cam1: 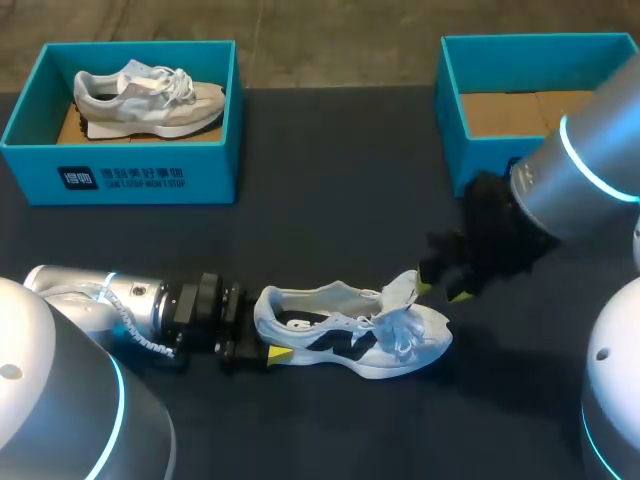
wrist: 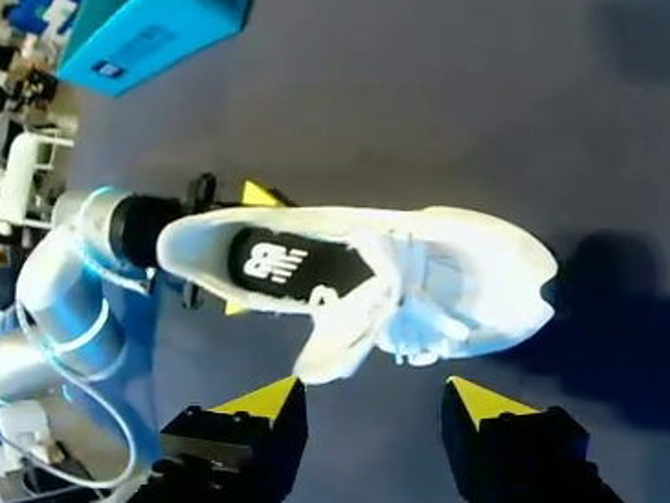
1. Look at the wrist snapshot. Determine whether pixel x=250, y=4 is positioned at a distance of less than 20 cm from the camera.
nope
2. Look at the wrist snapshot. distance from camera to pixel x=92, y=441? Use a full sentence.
The z-distance from the camera to pixel x=92, y=441 is 237.4 cm.
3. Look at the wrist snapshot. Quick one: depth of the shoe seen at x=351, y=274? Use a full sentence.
The shoe seen at x=351, y=274 sits 29.0 cm from the camera.
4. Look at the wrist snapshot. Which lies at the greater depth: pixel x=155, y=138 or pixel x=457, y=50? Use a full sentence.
Of pixel x=155, y=138 and pixel x=457, y=50, the one with the larger depth is pixel x=155, y=138.
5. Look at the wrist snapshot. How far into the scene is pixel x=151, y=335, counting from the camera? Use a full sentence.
Pixel x=151, y=335 appears at a camera distance of 49.4 cm.
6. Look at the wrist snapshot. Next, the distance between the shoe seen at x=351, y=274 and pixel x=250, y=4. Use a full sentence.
The vector from the shoe seen at x=351, y=274 to pixel x=250, y=4 has a length of 39.5 cm.
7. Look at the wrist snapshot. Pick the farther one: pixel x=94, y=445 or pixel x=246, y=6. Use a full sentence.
Out of pixel x=94, y=445 and pixel x=246, y=6, the one further from the camera is pixel x=94, y=445.
